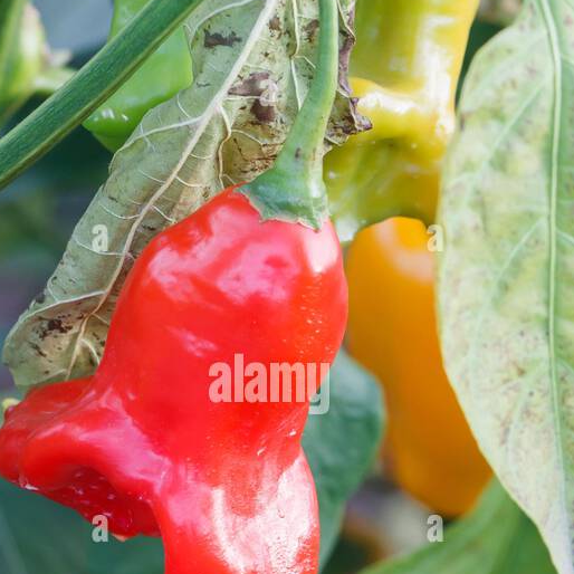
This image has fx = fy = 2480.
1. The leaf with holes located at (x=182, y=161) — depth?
291 millimeters
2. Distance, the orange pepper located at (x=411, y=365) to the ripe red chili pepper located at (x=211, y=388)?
103 millimeters
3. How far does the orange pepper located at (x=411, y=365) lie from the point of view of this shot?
387 millimeters
